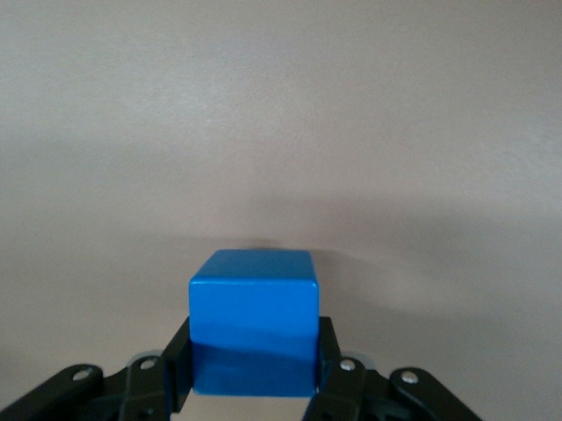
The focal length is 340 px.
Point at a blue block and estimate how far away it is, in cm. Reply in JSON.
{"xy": [252, 297], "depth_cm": 12.8}
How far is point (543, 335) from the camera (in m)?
0.194
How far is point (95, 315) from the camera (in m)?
0.219
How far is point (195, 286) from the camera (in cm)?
12.9
